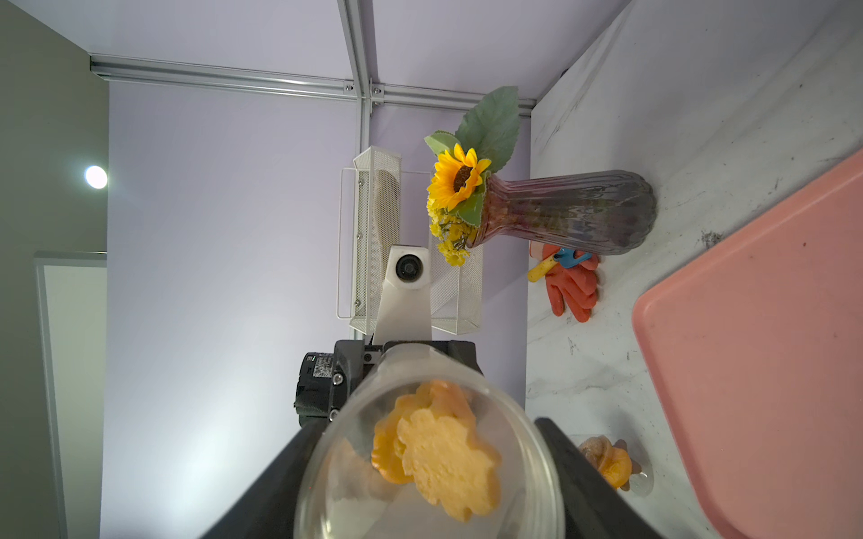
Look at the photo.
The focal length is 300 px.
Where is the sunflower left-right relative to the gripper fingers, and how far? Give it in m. right: 0.032 m
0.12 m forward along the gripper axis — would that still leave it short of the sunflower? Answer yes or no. yes
